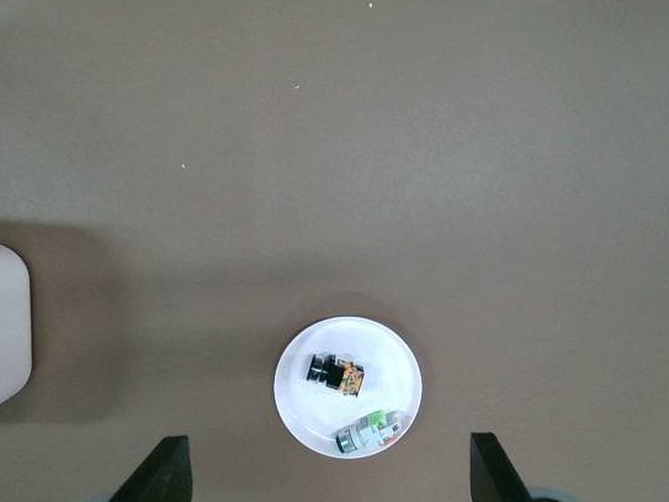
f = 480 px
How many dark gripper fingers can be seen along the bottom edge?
There are two dark gripper fingers.
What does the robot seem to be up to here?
It seems to be picking up or placing small items on a plate.
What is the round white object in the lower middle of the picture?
It is a white plate.
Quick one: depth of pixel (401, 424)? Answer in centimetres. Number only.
58.2
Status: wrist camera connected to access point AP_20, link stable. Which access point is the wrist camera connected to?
AP_20
